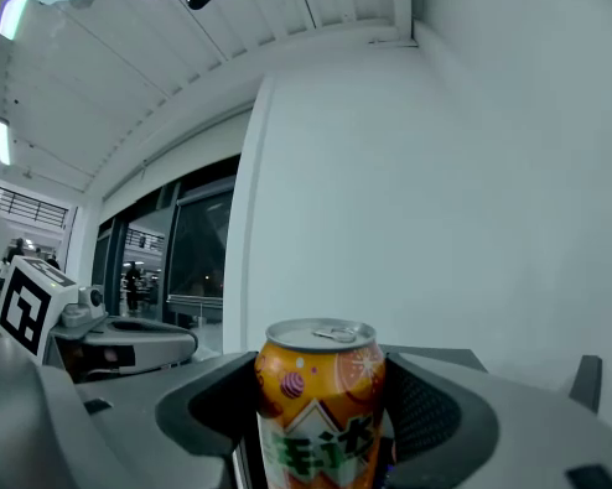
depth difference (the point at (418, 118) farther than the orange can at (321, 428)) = 58 centimeters.
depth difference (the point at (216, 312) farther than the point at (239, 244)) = 30 centimeters.
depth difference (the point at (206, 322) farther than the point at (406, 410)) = 108 centimeters.
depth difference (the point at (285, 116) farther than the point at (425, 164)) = 30 centimeters.
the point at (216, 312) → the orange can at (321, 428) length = 118 centimeters.
